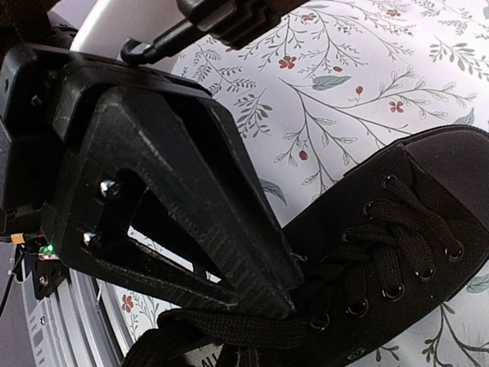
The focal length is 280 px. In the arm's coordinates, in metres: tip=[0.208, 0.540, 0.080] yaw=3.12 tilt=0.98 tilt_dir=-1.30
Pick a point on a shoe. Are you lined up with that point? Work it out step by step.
Shoe: at (394, 239)
Where the gripper would land if it went straight down: (293, 328)
Offset right in the image: about 0.058 m
Offset up in the image: about 0.032 m
Image right, in the arm's axes = (cos(yaw), sin(yaw)) = (cos(3.12), sin(3.12)) = (-1.000, 0.022)
Image up, in the arm's axes = (-sin(yaw), cos(yaw)) = (-0.022, -1.000)
Move = offset right * image right + offset up * image up = 0.058 * (-1.000, 0.022) + 0.032 * (-0.022, -1.000) = (-0.059, -0.031) m
Goal = tip + move = (0.208, 0.540) + (-0.059, -0.031) = (0.149, 0.509) m
Length of the move = sqrt((-0.059)^2 + (-0.031)^2) = 0.067 m
Lined up (within 0.02 m)? 0.067 >= 0.02, so no
